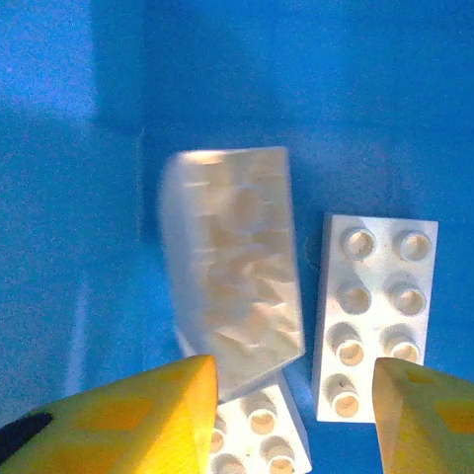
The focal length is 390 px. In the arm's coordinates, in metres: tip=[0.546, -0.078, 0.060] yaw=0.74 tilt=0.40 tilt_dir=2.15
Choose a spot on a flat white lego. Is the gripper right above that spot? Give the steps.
Flat white lego: pixel (377, 305)
Going straight down, the gripper lands at: (290, 351)
Error right in the picture ≈ 0.026 m
Error up in the picture ≈ 0.012 m
Picture right, in the arm's axes = (cos(yaw), sin(yaw)) = (cos(0.74), sin(0.74)) = (0.738, 0.674)
Picture up, in the arm's axes = (-sin(yaw), cos(yaw)) = (-0.674, 0.738)
Move = error right × picture right + error up × picture up = 0.026 × (0.738, 0.674) + 0.012 × (-0.674, 0.738) = (0.011, 0.026) m
Goal = tip + move = (0.546, -0.078) + (0.011, 0.026) = (0.557, -0.052) m
Distance to move = √(0.011² + 0.026²) = 0.028 m
Lined up (within 0.02 m)? 0.028 ≥ 0.02, so no
